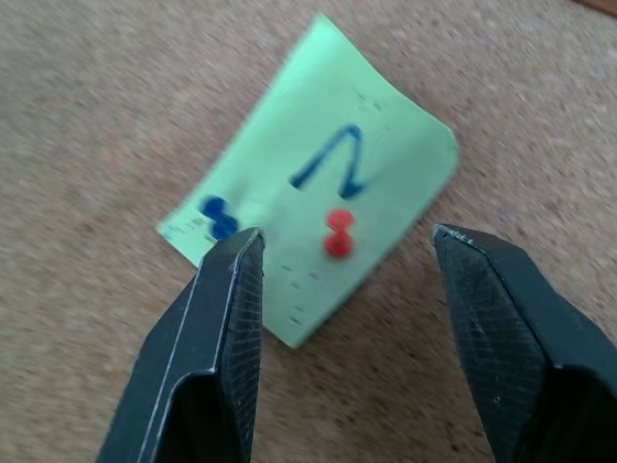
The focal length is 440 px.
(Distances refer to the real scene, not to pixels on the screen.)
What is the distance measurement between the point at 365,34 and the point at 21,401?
139mm

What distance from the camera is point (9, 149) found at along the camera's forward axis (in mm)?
127

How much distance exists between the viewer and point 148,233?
113 millimetres

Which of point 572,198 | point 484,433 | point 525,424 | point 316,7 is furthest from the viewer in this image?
point 316,7

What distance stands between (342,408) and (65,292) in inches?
2.88

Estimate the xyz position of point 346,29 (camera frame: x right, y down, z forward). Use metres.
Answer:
(0.012, -0.067, 0.140)

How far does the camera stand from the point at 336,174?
116 millimetres

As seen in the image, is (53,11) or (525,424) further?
(53,11)

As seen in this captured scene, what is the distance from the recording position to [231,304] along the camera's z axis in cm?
7.2

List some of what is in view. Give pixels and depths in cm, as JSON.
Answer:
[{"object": "blue pushpin", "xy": [217, 214], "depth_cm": 11.3}, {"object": "red pushpin", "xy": [336, 233], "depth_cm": 10.9}]

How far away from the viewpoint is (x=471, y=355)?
87 millimetres

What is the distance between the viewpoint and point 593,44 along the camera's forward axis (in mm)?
132

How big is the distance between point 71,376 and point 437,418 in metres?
0.082

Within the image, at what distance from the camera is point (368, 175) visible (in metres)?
0.115

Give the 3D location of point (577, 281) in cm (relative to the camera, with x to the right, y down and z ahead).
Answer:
(6.2, 1.2, 10.1)

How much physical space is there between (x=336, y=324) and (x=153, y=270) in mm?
48

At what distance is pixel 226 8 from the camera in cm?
14.9

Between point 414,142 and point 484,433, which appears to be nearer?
point 484,433
